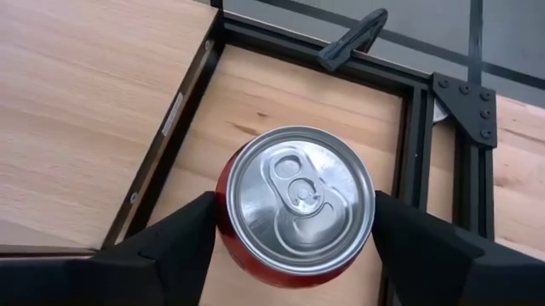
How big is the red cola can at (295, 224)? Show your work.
Actual size: about 5.6 cm
Opposite edges: (295, 127), (295, 287)
Size in the image = 287 - 127 = 160 px
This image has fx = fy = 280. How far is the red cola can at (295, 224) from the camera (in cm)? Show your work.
Distance = focal length * actual size / size in the image = 280 * 5.6 / 160 = 9.8 cm
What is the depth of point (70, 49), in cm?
20.1
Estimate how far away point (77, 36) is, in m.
0.206
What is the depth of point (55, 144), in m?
0.176
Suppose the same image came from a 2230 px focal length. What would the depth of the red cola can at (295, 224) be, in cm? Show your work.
Distance = focal length * actual size / size in the image = 2230 * 5.6 / 160 = 78.0 cm
